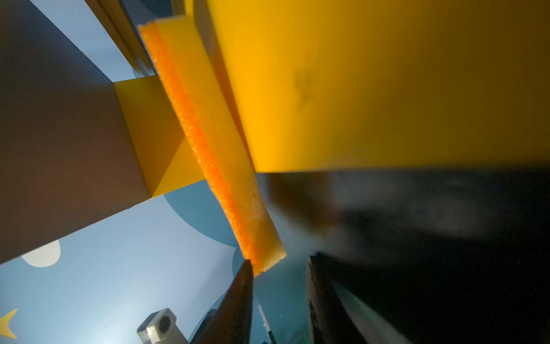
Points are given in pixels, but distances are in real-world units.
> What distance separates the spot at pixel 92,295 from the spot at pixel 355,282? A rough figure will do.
93 centimetres.
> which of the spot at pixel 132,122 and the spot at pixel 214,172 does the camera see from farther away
The spot at pixel 132,122.
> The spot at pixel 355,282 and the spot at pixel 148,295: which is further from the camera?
The spot at pixel 148,295.
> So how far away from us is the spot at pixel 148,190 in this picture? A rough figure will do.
34 centimetres.
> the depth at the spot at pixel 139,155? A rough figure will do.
33 centimetres.
